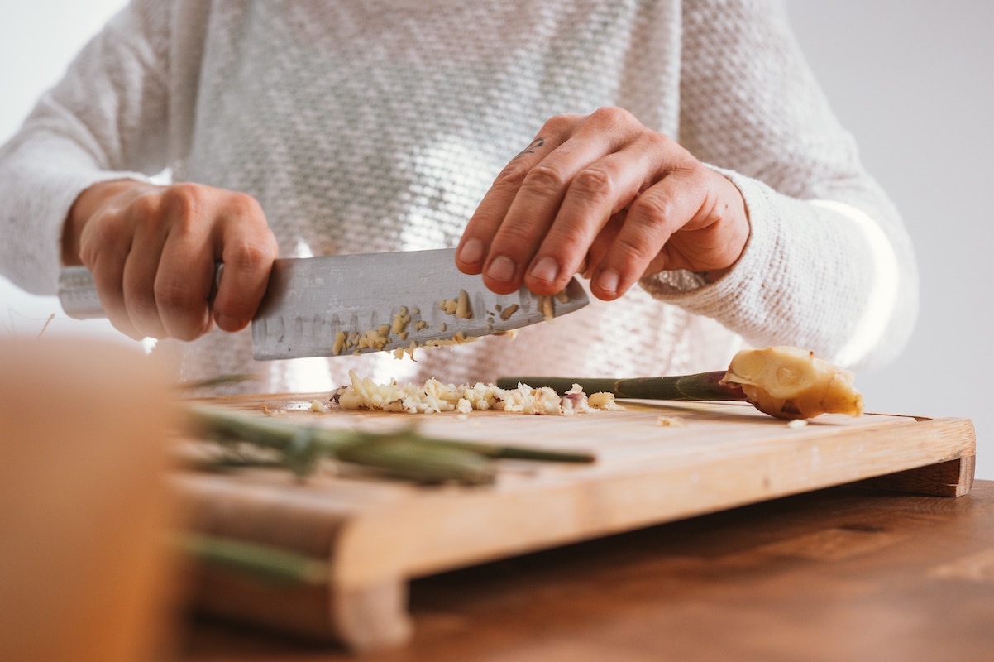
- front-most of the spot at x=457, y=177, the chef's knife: the chef's knife
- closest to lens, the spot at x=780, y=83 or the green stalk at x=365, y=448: the green stalk at x=365, y=448
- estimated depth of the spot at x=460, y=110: 114.1 cm
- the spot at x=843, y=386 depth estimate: 70.1 cm
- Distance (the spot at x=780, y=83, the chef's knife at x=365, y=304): 50.5 cm
